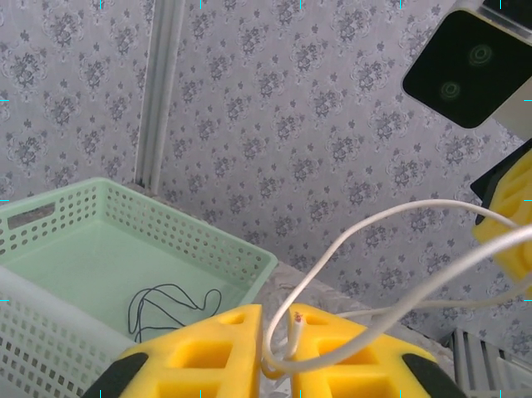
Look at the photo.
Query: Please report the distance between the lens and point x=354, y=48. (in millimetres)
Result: roughly 533 mm
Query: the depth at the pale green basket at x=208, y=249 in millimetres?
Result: roughly 511 mm
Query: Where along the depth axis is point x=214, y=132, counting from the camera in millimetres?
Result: roughly 690 mm
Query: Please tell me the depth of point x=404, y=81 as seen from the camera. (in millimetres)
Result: roughly 151 mm
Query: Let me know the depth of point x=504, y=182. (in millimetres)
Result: roughly 115 mm
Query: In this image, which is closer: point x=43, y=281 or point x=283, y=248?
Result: point x=43, y=281
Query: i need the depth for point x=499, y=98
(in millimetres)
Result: roughly 135 mm
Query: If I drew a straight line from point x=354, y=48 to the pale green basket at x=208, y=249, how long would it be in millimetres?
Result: roughly 403 mm
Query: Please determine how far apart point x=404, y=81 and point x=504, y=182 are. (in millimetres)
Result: roughly 65 mm
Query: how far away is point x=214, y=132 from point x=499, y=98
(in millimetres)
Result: roughly 602 mm
